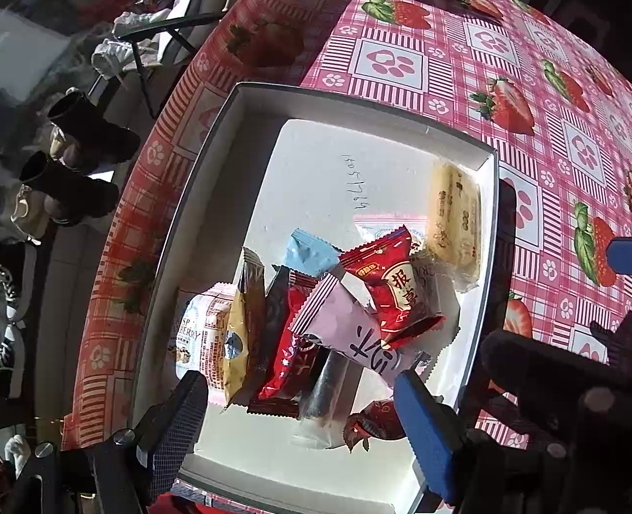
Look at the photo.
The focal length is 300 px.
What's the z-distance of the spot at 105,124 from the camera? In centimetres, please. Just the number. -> 53.0
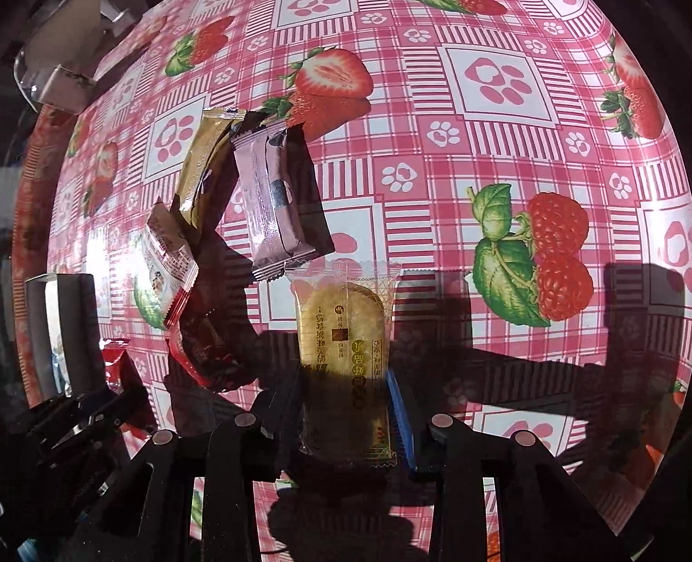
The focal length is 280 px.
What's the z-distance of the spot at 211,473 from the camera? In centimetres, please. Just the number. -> 5.0
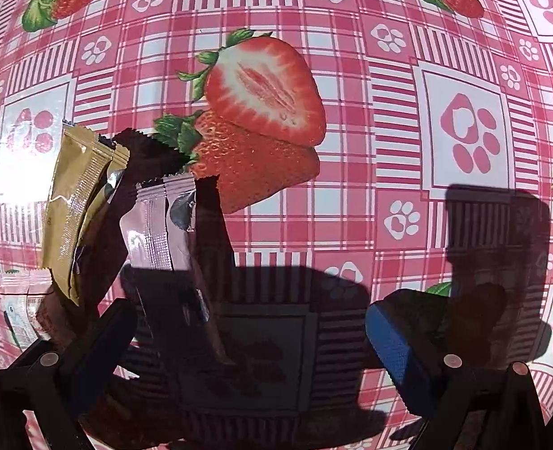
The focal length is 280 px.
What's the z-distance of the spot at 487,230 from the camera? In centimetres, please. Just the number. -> 16.5
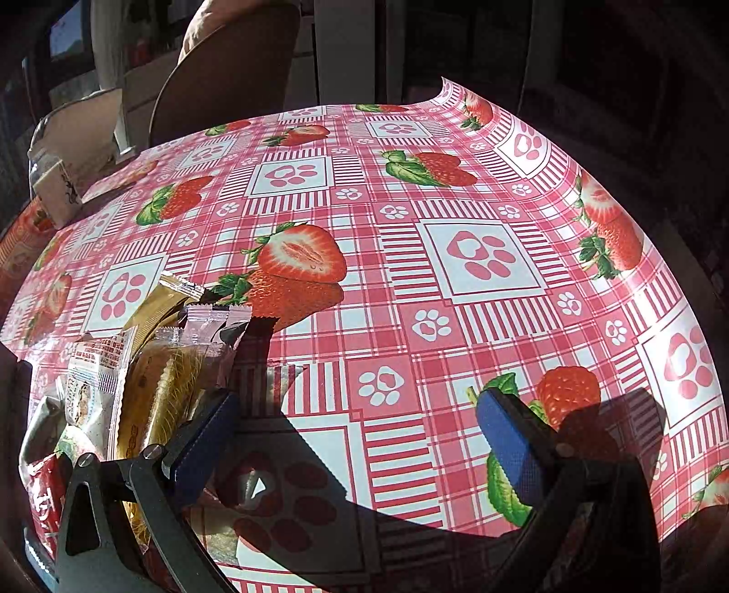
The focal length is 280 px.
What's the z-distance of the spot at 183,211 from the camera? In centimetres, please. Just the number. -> 20.2
